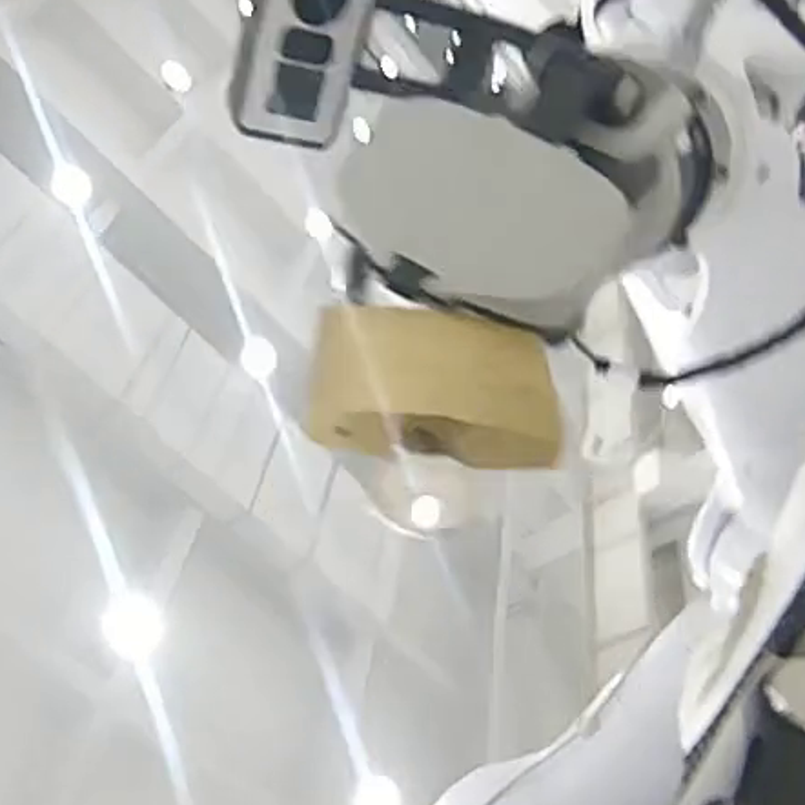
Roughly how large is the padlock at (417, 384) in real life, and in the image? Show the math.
Physical size ≈ 4.6 cm
Edges: (309, 373), (557, 400)
Size in pixels = √((557 − 309)² + (400 − 373)²) = 249 px
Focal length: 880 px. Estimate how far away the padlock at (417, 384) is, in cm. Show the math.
Distance = focal length × physical size / size in pixels = 880 × 4.6 / 249 = 16.3 cm
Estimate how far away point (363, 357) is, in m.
0.158
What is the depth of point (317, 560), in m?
4.644
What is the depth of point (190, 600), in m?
4.221
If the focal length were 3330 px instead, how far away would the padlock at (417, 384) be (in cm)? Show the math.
Distance = focal length × physical size / size in pixels = 3330 × 4.6 / 249 = 61.5 cm
